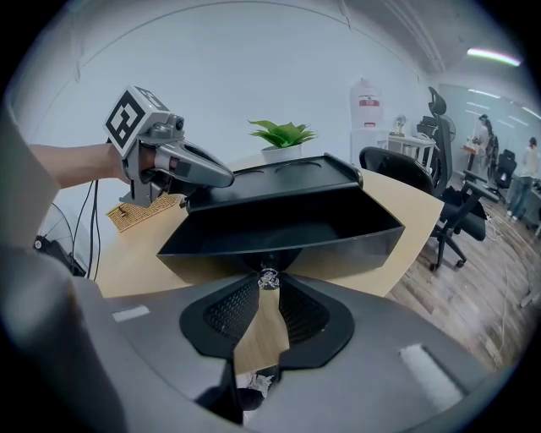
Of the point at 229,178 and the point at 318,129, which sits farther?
the point at 318,129

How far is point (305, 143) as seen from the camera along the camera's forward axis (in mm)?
1004

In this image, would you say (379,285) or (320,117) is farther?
(320,117)

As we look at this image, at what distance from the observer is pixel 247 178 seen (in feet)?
0.73

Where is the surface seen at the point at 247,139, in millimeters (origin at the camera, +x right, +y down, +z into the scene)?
(-178, -525, 842)

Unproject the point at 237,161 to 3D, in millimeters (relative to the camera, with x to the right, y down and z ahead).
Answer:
(-222, -331, 788)

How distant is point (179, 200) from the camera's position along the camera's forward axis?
421mm

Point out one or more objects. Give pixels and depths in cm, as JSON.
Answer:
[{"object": "small shiny knob", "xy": [269, 276], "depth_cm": 10.2}]

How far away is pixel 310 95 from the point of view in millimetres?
806

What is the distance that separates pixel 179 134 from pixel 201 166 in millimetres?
72

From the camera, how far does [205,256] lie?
0.11 meters

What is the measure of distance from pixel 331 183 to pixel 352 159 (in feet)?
4.74

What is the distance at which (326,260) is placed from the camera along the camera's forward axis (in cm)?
10.8

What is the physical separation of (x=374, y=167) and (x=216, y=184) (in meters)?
0.75

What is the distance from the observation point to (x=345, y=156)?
1203 millimetres

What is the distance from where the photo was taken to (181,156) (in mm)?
134

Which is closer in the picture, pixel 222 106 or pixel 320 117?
pixel 222 106

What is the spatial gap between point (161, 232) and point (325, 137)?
131.8 cm
